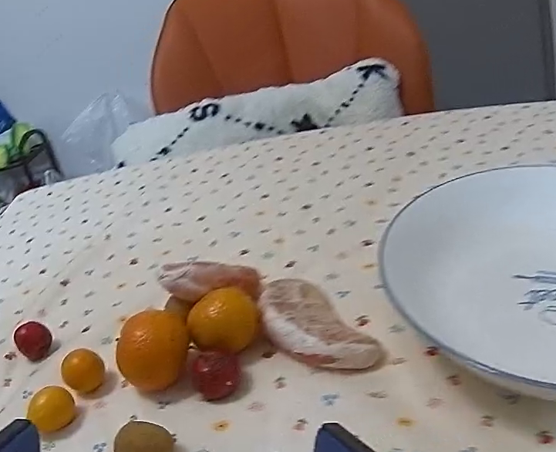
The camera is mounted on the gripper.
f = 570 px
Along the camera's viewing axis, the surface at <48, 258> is 46.9 cm out.
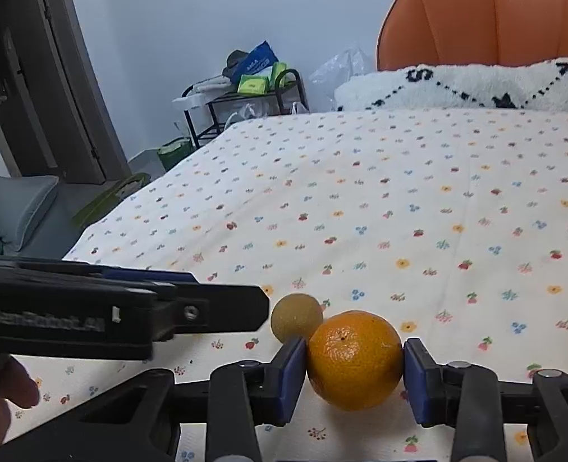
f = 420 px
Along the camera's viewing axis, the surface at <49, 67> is 244.8 cm out.
